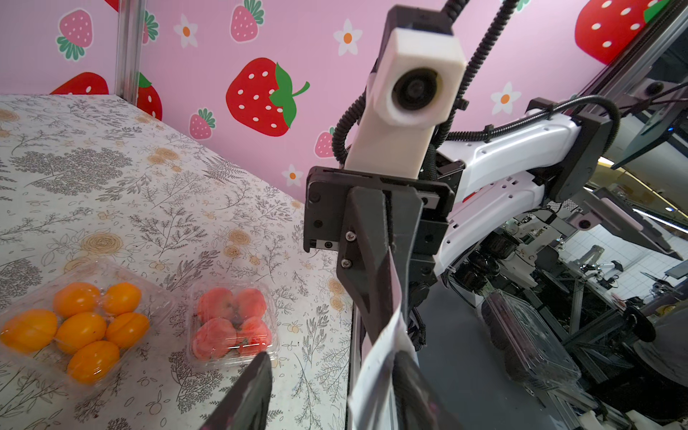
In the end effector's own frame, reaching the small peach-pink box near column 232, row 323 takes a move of 11.7 cm left, 12.9 cm down and 13.2 cm forward.
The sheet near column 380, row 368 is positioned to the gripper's right.
